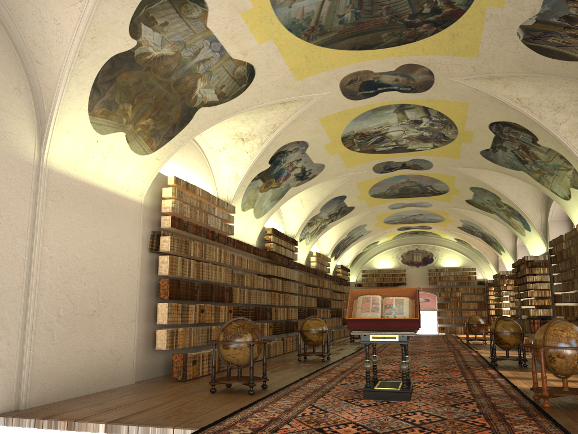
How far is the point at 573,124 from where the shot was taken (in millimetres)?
12876

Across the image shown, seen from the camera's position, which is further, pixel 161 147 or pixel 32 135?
pixel 161 147

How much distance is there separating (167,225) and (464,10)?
785 centimetres

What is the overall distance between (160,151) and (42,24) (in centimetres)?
397

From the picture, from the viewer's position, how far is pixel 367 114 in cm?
1518

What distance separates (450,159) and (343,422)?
1423 centimetres

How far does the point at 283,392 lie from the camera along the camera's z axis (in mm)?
9592

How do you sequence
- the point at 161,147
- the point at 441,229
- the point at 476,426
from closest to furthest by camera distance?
the point at 476,426 < the point at 161,147 < the point at 441,229

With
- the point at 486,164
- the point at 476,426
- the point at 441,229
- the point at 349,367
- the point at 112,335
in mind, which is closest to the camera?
the point at 476,426

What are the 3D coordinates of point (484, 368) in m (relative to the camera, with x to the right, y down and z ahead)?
(5.35, 3.87, 13.73)

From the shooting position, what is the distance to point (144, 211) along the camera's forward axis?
11894 millimetres

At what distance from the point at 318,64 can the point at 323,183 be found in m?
9.71

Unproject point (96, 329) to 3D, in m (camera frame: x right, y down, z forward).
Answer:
(-3.78, 2.02, 9.85)

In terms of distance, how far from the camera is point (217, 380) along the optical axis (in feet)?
31.9

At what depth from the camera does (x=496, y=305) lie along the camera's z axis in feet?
99.6

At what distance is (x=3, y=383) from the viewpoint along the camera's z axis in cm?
777

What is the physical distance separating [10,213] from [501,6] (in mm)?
9348

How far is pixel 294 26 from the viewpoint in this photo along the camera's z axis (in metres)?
10.3

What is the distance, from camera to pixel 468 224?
30.0 meters

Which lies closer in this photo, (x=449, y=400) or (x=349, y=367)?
(x=449, y=400)

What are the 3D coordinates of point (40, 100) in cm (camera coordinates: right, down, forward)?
(-431, -219, 867)

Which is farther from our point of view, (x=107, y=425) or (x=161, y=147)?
(x=161, y=147)

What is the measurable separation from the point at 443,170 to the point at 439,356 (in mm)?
7629
